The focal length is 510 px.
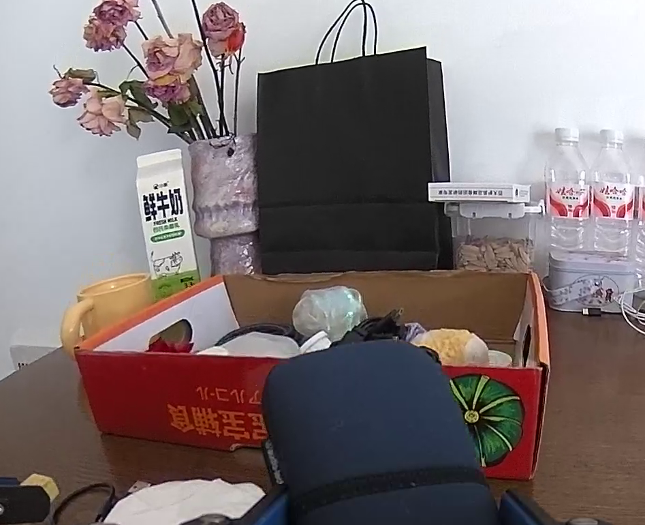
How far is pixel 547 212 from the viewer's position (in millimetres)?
611

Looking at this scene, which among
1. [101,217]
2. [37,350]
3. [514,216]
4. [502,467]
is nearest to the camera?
[502,467]

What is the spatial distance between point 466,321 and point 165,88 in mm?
492

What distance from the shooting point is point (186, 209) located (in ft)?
2.370

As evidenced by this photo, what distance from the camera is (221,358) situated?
29.2 cm

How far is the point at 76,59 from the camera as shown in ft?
3.137

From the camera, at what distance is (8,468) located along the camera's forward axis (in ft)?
1.039

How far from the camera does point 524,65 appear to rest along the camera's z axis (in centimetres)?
63.4

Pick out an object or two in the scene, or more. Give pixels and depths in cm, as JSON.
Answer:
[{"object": "navy blue pouch", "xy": [378, 464], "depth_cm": 11.8}]

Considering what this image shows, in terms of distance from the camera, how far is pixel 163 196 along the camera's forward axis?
2.333 ft

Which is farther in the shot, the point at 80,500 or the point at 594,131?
the point at 594,131

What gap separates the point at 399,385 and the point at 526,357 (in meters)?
0.237

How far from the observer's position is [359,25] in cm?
70.7

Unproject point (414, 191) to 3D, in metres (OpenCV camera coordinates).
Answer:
(0.110, -0.089, 0.616)

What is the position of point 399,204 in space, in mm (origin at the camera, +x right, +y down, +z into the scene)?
(94, -74, 628)

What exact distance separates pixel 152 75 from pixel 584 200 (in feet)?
1.922

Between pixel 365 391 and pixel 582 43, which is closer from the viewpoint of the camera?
pixel 365 391

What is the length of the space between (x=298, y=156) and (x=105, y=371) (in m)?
0.426
